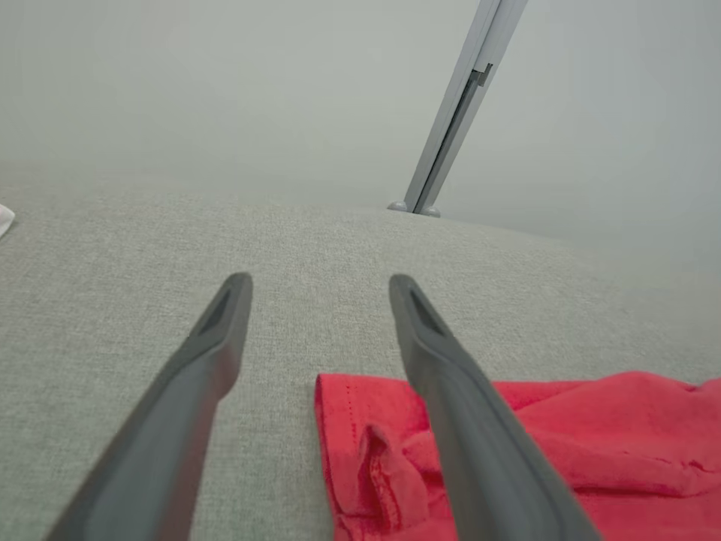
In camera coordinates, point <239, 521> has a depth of 14.2cm.
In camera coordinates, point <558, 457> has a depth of 17.9cm.
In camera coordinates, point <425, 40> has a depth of 54.6cm.
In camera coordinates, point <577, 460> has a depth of 18.3cm.
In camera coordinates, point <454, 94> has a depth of 60.7cm.
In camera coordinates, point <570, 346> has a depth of 28.0cm.
